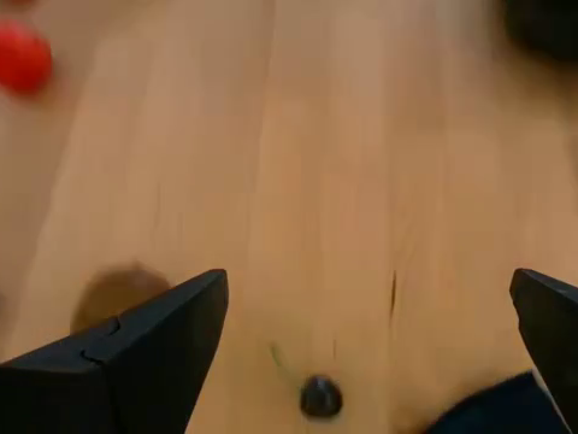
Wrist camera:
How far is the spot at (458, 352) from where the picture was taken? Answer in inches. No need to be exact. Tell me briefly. Estimated at 9 in.
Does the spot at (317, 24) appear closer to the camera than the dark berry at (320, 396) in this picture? No
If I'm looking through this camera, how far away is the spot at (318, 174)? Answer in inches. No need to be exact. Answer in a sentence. I'd estimate 11 in.
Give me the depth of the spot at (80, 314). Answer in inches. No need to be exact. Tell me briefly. Depth: 10 in.
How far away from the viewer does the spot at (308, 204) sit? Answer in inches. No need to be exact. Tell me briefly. Approximately 11 in.
